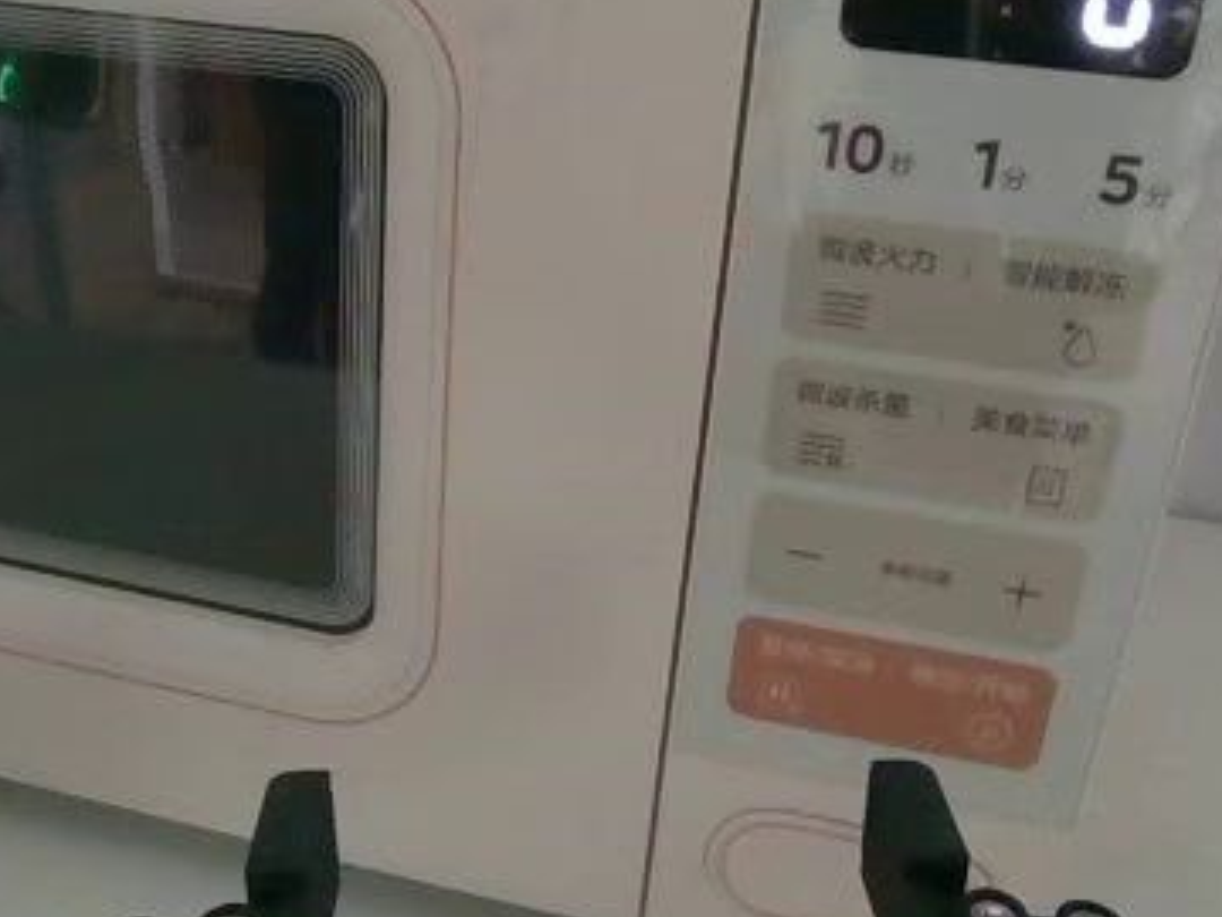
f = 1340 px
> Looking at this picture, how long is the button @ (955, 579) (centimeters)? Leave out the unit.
5.8
